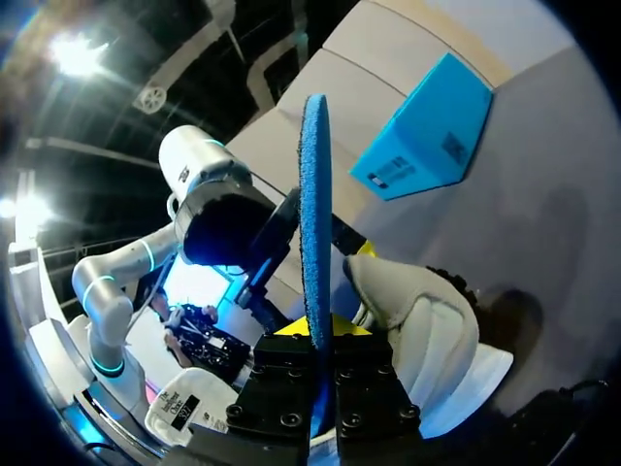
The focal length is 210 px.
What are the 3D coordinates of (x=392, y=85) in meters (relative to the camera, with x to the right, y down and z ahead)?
(0.636, -1.422, 1.430)

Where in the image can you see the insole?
[315, 194]

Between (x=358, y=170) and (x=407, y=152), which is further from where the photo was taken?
(x=358, y=170)

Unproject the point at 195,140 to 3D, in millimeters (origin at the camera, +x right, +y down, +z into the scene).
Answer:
(-173, -133, 212)

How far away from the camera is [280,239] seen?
177 mm

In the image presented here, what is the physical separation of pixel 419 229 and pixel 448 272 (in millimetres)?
131

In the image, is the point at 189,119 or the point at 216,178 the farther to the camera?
the point at 189,119

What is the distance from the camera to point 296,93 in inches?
62.86

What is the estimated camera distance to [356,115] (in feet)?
5.276

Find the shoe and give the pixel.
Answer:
(427, 331)

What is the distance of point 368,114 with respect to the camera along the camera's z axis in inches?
62.56

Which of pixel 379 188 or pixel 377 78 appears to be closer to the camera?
pixel 379 188

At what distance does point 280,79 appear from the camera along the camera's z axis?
398.5cm

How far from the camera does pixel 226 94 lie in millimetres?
3298

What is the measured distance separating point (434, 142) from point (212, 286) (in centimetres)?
207.7

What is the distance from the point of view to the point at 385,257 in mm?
364

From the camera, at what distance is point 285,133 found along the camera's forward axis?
164.4 centimetres

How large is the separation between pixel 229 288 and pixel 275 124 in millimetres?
1617

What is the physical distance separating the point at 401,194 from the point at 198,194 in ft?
1.502
